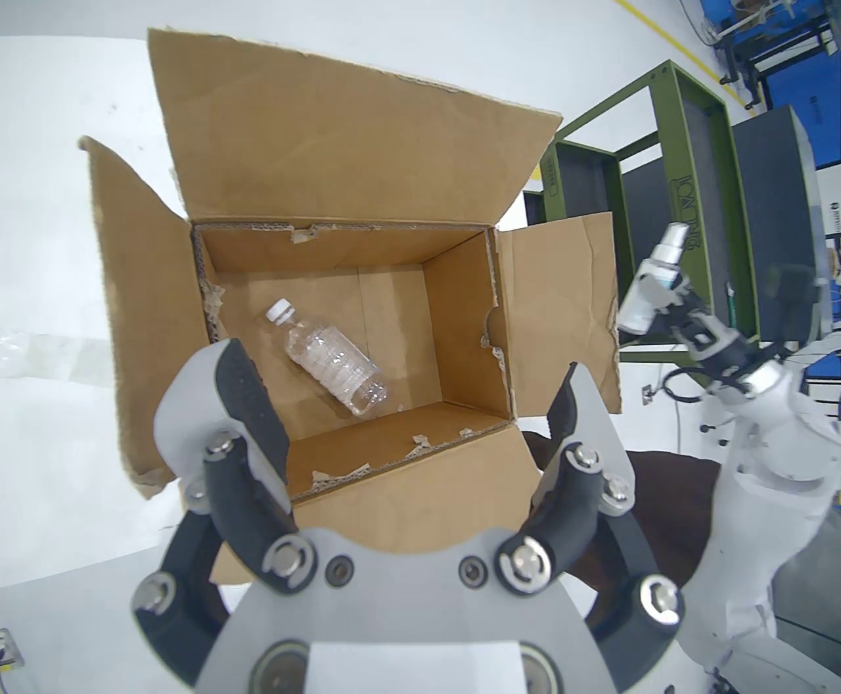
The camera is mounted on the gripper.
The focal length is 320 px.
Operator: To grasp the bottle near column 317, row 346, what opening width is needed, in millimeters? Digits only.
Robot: 66
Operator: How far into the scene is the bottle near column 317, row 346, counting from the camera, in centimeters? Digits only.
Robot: 39.6
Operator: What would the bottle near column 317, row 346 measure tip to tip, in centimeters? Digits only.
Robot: 18.8
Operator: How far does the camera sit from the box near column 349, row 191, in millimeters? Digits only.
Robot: 259
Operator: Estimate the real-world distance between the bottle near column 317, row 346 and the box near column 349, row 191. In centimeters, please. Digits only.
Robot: 19.8
